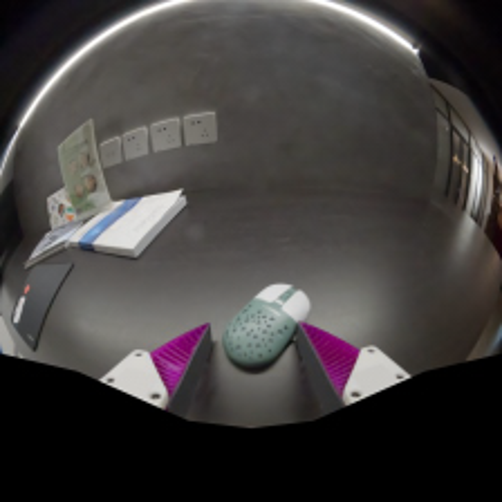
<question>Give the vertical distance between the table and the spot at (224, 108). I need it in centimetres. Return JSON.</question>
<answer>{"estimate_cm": 24.6}</answer>
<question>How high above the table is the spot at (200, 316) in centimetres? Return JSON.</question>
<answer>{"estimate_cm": 0.0}</answer>
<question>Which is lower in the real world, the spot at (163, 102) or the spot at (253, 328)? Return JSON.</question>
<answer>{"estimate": "spot at (253, 328)"}</answer>
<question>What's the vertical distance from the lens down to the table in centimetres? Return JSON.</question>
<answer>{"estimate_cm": 18.7}</answer>
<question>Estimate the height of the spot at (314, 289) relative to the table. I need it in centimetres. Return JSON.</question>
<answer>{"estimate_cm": 0.0}</answer>
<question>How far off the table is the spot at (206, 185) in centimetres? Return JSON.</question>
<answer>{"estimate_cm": 2.2}</answer>
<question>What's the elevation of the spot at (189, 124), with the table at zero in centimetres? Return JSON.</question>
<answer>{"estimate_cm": 21.2}</answer>
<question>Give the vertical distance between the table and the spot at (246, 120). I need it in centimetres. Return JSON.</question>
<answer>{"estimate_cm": 20.6}</answer>
